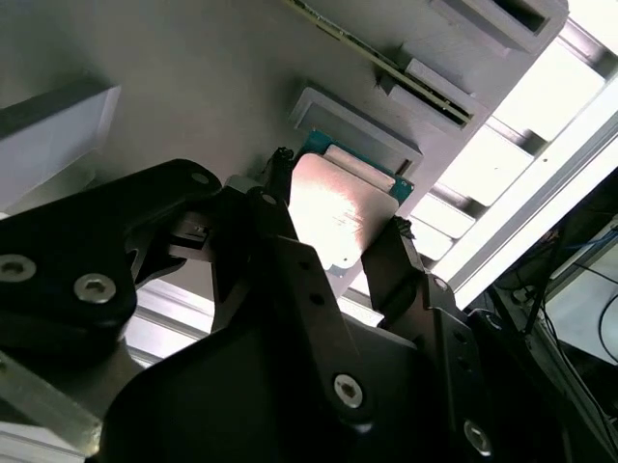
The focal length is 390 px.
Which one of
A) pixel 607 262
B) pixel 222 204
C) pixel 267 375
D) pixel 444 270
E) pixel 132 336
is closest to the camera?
pixel 267 375

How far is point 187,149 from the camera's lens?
0.570 ft

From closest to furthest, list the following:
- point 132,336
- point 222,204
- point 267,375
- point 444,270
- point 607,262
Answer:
point 267,375 → point 222,204 → point 444,270 → point 132,336 → point 607,262

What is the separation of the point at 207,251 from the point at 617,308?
144.9 centimetres

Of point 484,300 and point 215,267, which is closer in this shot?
point 215,267

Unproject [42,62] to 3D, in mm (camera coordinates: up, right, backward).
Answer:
(69, -109, -156)

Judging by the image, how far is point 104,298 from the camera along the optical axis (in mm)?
63

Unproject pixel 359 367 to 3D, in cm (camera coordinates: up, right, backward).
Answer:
(-2.4, 0.9, -6.8)

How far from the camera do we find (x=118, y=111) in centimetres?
16.6

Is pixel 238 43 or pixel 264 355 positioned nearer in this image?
pixel 264 355

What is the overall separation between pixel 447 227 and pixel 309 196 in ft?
0.311

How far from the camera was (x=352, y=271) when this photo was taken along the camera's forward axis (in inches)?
8.14

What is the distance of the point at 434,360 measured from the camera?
0.272ft

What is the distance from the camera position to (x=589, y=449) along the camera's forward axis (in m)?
0.077

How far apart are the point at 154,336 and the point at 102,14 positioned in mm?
186

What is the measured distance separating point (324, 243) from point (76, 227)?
0.094 metres

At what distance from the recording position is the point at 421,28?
14.4cm

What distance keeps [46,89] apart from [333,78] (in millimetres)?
122

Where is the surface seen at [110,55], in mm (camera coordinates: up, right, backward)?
(71, -80, -153)

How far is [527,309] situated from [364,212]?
125.5cm

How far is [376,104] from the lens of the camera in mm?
160

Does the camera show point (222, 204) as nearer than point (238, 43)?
Yes

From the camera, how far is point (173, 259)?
10.3cm
